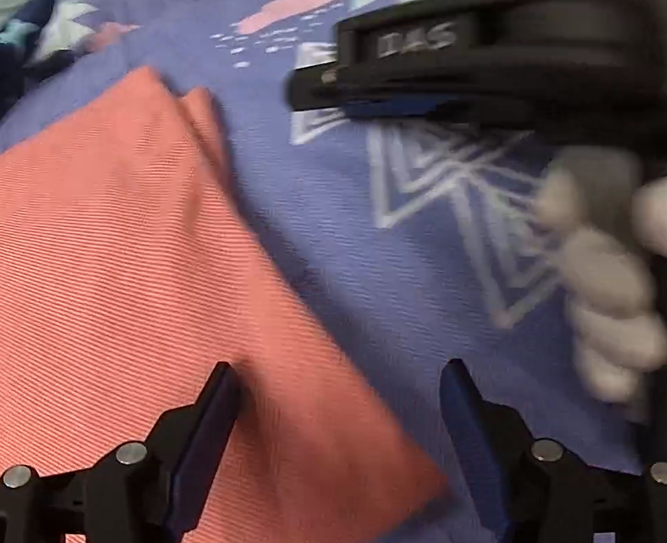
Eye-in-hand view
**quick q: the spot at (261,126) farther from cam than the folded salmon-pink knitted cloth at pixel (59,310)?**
Yes.

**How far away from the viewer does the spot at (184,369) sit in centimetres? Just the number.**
13.6

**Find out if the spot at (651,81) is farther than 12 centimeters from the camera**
No.

